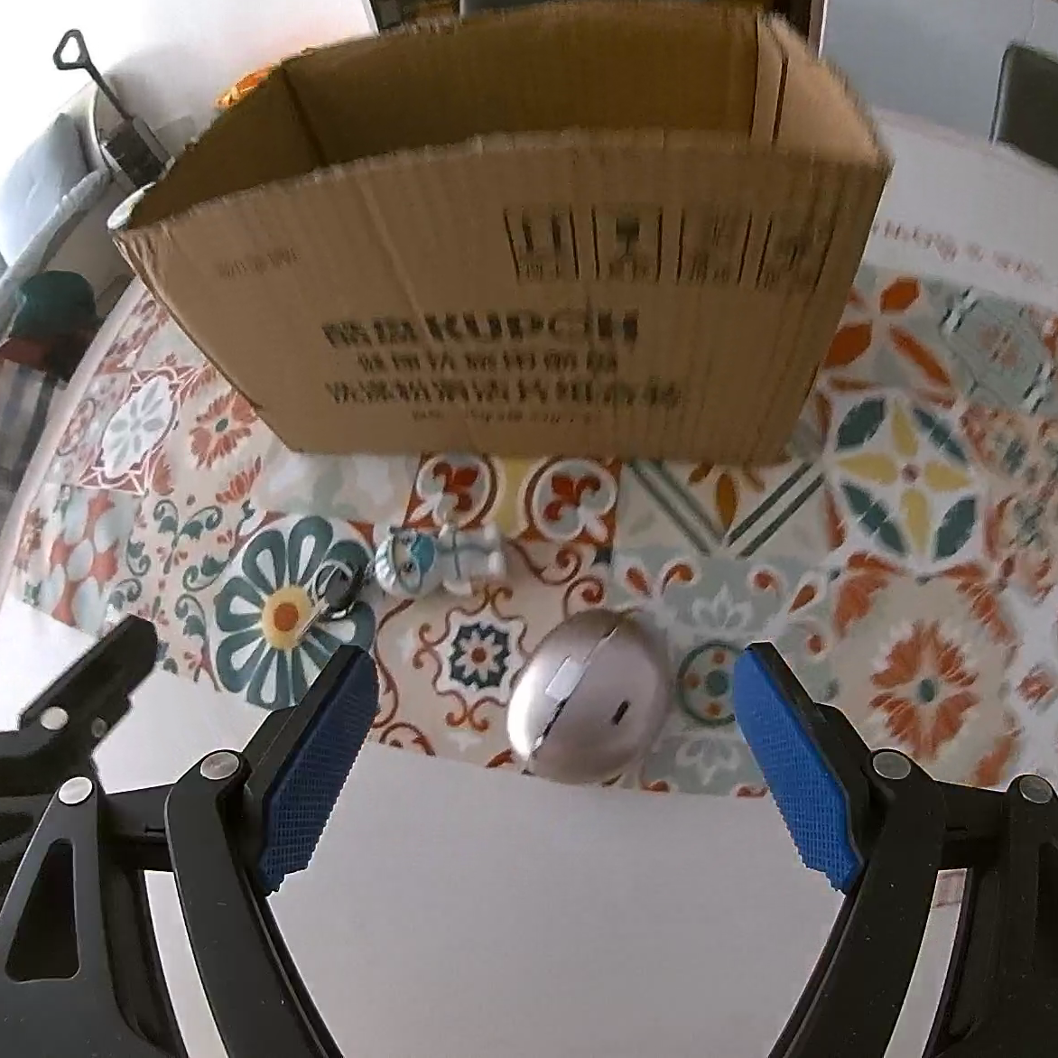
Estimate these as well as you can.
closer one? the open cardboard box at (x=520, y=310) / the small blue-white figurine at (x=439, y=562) open cardboard box
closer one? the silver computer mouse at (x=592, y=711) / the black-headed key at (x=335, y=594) silver computer mouse
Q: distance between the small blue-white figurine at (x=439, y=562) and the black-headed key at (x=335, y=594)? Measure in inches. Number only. 2.0
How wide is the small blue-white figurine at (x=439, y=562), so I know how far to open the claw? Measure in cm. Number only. 2.3
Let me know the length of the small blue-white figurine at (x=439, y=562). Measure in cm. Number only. 5.1
